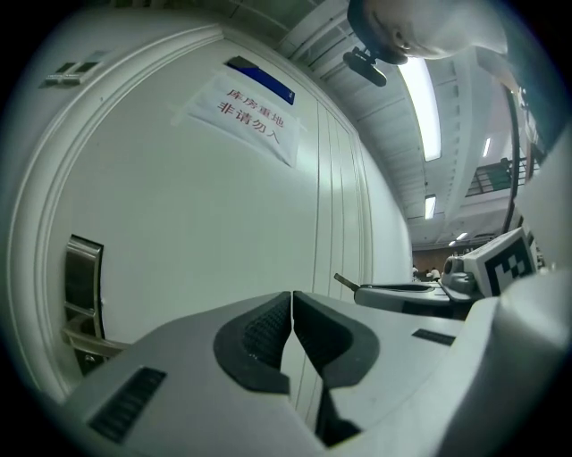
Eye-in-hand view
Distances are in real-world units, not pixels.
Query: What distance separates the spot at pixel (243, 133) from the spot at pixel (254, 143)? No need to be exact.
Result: 35 millimetres
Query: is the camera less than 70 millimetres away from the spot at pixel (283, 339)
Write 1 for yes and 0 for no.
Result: 0
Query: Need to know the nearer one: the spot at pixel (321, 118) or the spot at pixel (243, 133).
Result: the spot at pixel (243, 133)
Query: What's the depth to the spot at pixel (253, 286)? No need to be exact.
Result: 249 millimetres
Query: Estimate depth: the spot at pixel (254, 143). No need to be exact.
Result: 292 millimetres
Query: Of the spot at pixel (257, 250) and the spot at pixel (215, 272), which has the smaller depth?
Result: the spot at pixel (215, 272)
